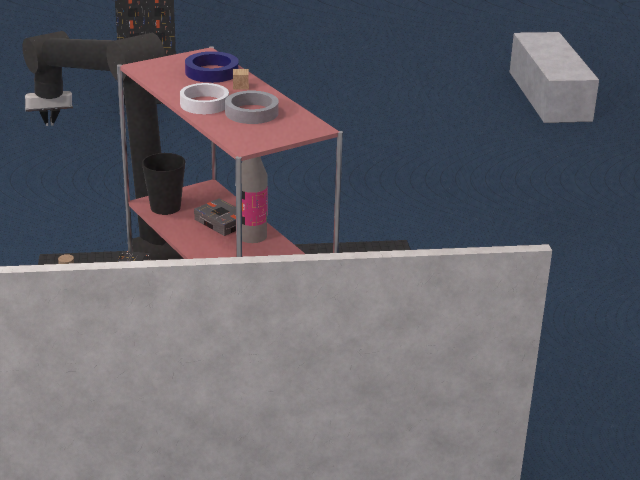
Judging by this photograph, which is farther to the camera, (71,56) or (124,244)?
(124,244)

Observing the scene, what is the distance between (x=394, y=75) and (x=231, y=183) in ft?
4.448

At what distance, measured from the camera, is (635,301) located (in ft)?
13.296

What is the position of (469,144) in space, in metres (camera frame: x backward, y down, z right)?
(-5.094, -0.403, 0.631)

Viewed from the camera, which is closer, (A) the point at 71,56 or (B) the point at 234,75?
(B) the point at 234,75

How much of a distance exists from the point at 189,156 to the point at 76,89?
34.74 inches

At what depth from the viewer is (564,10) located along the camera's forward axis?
6626mm

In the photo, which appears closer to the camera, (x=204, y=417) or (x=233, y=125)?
(x=204, y=417)

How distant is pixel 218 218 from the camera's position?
246.1 centimetres

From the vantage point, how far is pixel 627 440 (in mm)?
3414

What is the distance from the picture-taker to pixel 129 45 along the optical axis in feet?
8.402

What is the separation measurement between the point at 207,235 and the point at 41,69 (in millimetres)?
820

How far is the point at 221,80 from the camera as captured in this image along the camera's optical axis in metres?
2.356

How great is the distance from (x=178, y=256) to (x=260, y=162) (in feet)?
1.684

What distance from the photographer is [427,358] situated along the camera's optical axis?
2.015 metres

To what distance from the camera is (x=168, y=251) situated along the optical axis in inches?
109.17

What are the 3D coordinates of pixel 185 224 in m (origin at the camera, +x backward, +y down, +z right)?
(-2.491, -0.032, -0.278)
